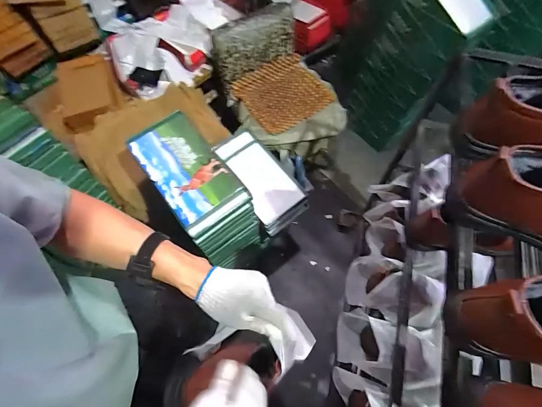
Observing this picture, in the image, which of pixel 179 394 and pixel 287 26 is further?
pixel 287 26

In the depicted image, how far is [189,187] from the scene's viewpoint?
2.758 ft

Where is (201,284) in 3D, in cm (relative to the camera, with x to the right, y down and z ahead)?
(-10.1, 11.8, 42.5)

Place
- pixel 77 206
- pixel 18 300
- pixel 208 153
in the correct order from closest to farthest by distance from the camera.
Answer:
1. pixel 18 300
2. pixel 77 206
3. pixel 208 153

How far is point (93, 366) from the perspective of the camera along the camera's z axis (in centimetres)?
38.7

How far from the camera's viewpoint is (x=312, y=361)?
1.39 meters

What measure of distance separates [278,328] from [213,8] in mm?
1655

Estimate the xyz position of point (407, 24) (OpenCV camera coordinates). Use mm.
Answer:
(549, -718, 1176)

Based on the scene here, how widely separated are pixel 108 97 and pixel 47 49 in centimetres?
28.9

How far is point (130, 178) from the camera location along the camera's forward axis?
128.7cm

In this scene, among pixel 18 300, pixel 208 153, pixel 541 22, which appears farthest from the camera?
pixel 541 22

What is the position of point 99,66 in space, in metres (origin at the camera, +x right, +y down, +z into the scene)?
(-0.815, -0.651, 1.390)

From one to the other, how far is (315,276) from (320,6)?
5.704 feet

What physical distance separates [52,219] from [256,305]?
27.4 cm

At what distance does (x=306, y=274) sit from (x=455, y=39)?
4.044 ft

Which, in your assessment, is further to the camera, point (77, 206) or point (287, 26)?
point (287, 26)

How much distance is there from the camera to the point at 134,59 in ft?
4.66

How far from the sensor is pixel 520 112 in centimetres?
45.6

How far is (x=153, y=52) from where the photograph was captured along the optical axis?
4.574ft

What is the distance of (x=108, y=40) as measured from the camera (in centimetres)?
138.8

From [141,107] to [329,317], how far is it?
132.6 cm

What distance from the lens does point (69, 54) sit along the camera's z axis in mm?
1337
